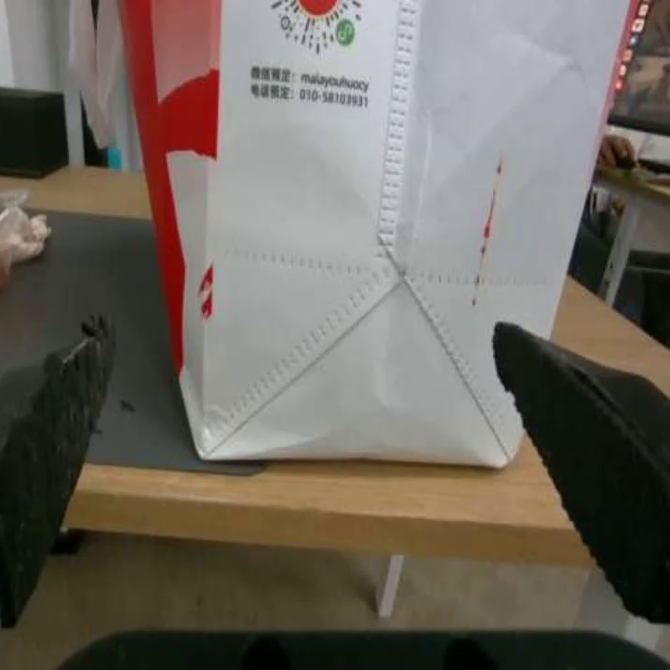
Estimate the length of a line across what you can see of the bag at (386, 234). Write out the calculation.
Physical span ~ 23.9 cm
Endpoints: (155, 234), (576, 234)
Span in the image = 576 - 155 = 421 px
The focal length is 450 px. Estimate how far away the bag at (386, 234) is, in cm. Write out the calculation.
Distance from the camera = focal length * physical span / span in the image = 450 * 23.9 / 421 = 25.5 cm
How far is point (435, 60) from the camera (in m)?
0.215
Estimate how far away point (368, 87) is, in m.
0.218
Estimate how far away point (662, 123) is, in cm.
105.3
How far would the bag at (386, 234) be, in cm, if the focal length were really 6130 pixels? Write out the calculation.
Distance from the camera = focal length * physical span / span in the image = 6130 * 23.9 / 421 = 348.0 cm
